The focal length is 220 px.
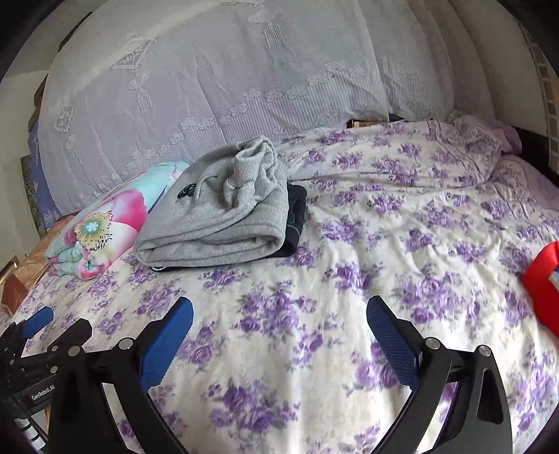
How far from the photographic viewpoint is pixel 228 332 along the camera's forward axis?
0.181 metres

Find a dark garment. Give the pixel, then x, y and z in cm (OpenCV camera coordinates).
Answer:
(297, 213), at (2.4, -3.6, 32.1)

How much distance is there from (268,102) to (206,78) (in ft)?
0.689

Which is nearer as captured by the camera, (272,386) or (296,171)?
(272,386)

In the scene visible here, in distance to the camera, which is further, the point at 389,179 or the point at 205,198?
the point at 389,179

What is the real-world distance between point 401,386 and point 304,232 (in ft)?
0.785

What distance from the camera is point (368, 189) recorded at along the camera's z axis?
0.354 metres

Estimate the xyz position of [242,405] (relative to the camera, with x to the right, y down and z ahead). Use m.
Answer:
(-0.027, 0.117, 0.115)

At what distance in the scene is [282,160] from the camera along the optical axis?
1.559ft

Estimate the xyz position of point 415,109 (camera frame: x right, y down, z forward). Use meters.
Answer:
(0.353, -0.336, 0.409)

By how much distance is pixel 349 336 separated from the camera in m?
0.155

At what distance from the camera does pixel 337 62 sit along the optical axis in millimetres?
379

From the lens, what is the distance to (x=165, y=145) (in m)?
0.574

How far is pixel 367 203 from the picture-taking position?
32.8 cm

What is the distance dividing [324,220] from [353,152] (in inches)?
7.76

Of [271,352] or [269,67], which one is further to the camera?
[269,67]

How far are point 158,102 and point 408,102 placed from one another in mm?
721

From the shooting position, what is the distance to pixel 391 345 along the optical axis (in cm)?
7.7
